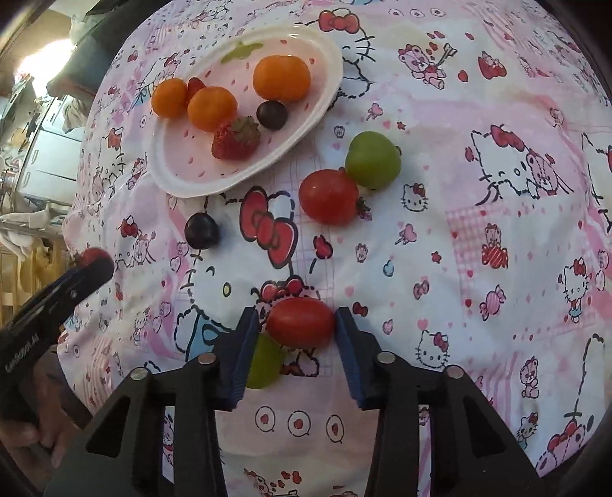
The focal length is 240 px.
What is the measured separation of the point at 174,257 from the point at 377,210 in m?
0.163

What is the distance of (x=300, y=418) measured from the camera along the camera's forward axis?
0.114 m

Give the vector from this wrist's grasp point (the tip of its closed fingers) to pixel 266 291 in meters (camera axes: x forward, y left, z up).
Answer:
(0.011, 0.019, 0.014)

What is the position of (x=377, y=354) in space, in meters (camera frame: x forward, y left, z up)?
(0.081, -0.031, -0.038)

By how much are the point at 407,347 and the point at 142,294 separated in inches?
8.68

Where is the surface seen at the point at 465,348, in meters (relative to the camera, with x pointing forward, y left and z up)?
(0.085, -0.081, -0.046)

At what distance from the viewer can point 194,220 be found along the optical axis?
6.32 inches

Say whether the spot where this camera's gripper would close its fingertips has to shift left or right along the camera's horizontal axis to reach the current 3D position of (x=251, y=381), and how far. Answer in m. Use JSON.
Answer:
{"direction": "left", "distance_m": 0.026}

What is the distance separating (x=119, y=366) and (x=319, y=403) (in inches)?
7.55

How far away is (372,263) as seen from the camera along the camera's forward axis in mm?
123

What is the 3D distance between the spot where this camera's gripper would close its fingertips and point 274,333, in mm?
17

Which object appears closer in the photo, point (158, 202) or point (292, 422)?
point (292, 422)

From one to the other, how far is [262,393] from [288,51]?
11.10 inches

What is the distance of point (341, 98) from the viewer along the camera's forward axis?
0.139 m

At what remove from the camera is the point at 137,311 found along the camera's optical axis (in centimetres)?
18.3

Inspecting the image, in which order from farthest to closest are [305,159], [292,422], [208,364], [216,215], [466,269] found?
[216,215] > [305,159] > [292,422] > [466,269] > [208,364]

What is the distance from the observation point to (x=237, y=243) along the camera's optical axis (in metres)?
0.159

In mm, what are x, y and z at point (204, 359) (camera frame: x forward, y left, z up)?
(76, 34, -39)

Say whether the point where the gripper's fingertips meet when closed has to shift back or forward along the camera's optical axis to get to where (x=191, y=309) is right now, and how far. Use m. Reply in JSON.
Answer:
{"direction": "forward", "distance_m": 0.024}

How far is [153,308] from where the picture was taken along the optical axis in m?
0.169

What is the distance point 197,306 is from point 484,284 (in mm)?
176

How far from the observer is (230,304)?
0.146m

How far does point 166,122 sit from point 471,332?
307 millimetres

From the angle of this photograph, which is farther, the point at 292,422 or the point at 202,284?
the point at 202,284

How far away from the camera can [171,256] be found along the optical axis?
18.5 centimetres

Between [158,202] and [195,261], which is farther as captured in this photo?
[158,202]

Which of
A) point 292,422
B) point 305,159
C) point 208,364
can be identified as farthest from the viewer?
point 305,159
